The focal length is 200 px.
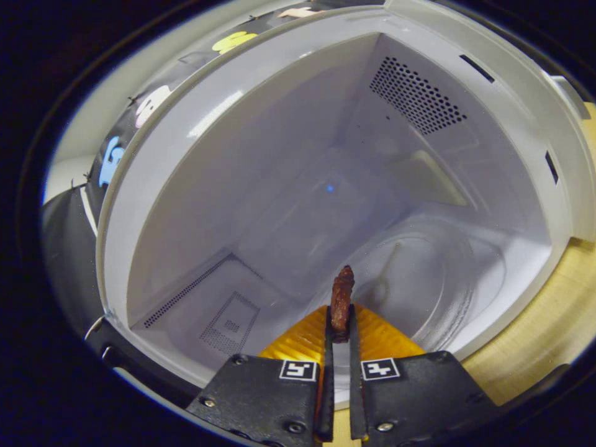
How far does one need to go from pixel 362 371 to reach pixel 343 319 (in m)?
0.05

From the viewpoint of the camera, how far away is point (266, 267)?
32.0cm

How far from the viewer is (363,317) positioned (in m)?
0.11

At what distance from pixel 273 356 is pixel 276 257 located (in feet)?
0.81

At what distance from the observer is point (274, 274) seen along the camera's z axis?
320 millimetres

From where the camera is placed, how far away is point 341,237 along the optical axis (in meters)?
0.30

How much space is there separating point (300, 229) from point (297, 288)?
113mm

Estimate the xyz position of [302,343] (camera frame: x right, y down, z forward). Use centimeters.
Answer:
(-0.1, 6.9, 8.5)

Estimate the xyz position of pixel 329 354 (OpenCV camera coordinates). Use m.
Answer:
(0.011, 0.069, 0.073)

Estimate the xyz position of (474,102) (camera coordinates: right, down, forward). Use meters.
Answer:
(0.086, -0.074, 0.052)

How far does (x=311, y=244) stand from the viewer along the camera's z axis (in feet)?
1.02

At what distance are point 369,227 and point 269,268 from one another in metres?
0.18

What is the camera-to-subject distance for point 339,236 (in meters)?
0.30

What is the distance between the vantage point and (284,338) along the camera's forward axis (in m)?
0.09

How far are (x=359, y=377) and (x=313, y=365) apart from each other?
1.9 cm

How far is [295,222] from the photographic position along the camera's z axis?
0.31 m

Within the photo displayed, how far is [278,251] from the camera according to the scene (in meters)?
0.32
